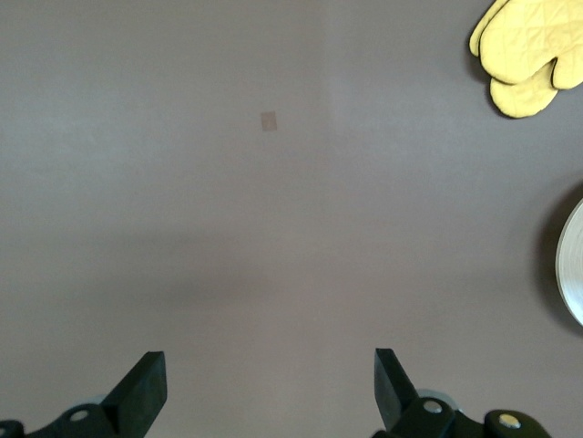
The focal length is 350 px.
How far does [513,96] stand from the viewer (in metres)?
0.535

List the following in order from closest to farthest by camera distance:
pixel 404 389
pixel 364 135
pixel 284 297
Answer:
pixel 404 389 → pixel 364 135 → pixel 284 297

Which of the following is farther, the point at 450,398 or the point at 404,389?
the point at 450,398

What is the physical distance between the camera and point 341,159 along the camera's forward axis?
1.870ft

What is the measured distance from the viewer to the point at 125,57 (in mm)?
557

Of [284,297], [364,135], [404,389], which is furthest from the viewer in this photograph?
[284,297]

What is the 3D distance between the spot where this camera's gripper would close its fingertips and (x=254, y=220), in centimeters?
43.2

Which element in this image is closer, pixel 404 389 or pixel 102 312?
pixel 404 389

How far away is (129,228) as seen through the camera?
59.6 centimetres

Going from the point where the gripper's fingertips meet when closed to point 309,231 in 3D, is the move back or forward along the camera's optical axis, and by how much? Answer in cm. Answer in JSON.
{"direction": "forward", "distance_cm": 42.3}

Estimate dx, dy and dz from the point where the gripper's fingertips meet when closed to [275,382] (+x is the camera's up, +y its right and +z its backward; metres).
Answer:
(-0.223, -0.023, -0.465)

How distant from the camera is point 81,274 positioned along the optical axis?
2.001 feet

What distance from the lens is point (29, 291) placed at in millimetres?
617

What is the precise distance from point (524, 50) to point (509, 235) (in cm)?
28.4

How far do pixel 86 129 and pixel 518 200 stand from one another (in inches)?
28.27

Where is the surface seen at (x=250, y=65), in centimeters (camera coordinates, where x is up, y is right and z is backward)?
(24.8, -7.0, -55.3)

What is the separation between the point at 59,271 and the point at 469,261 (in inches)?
27.71

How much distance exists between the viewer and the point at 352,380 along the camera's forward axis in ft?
2.049

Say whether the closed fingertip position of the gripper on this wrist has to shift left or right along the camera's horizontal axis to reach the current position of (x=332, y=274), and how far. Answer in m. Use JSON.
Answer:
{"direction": "right", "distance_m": 0.075}

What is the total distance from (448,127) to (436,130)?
0.063ft

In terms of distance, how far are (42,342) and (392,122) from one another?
2.359 ft

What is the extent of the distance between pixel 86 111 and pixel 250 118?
10.53 inches

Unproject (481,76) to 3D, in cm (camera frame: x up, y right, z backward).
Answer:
(22.9, 29.2, -54.7)

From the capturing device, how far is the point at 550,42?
1.704ft

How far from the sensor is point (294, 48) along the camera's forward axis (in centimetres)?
54.8

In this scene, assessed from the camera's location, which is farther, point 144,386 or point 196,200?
point 196,200

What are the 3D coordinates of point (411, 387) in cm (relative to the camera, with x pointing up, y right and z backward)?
(-5.5, 3.9, -11.7)
